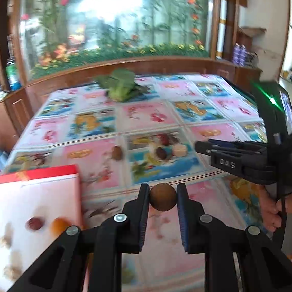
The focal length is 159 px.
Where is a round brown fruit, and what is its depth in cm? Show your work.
Pixel: (163, 197)
Edges: (163, 183), (163, 211)
Size in pixels = 211 - 183 = 28 px
Real size ≈ 2.0 cm
Depth = focal length · real size / size in pixels = 159 · 2.0 / 28 = 11.4 cm
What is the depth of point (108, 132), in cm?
33.7
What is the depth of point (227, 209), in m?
0.208
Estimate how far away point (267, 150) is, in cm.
12.5
